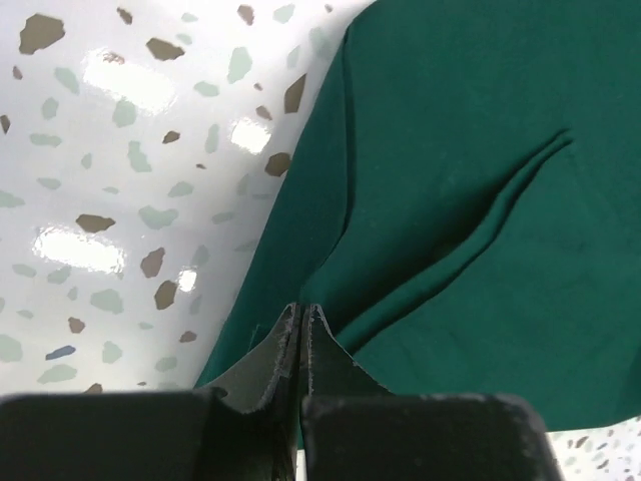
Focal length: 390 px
Query: Camera-to-point at x=242, y=18 range?
A: 2028 mm
B: 976 mm
C: 226 mm
D: 469 mm
Result: C
Query: Are the camera and the point at x=40, y=193 separated by more than 100 mm?
A: No
B: Yes
Result: B
Query: camera distance: the point at x=335, y=64 less than the point at x=521, y=335?
A: Yes
B: No
Result: A
Query: Find the real distance, not the image one, between the point at x=242, y=18 and the point at x=52, y=166.
A: 136 mm
B: 283 mm
Result: A
Query: Could you figure out which of the point at x=560, y=222 and the point at x=52, y=166 is farther away?
A: the point at x=52, y=166
B: the point at x=560, y=222
Result: B
Query: Looking at this photo, what's the depth of the point at x=87, y=186?
A: 220 mm
B: 63 mm
C: 117 mm
D: 33 mm
Result: A
